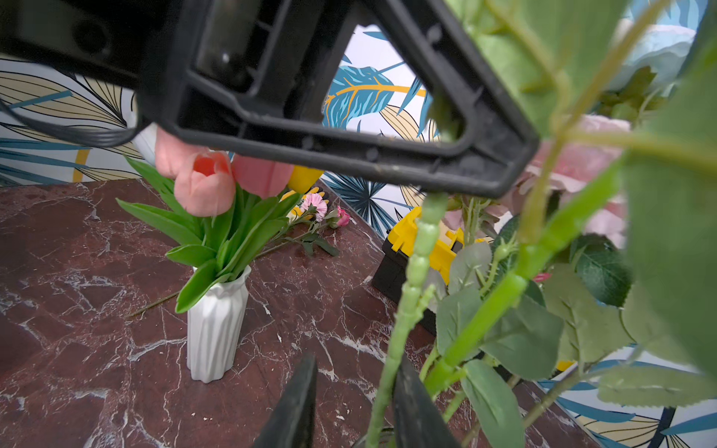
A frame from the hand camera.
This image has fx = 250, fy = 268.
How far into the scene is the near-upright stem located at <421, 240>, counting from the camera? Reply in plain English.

By my estimate, the near-upright stem located at <421, 240> is 68 mm from the camera.

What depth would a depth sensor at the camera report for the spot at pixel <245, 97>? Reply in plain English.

The distance between the lens and the spot at pixel <245, 97> is 60 mm.

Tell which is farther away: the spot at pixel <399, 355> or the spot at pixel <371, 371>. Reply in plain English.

Of the spot at pixel <399, 355> and the spot at pixel <371, 371>, the one sitting further away is the spot at pixel <371, 371>.

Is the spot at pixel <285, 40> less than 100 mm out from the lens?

yes

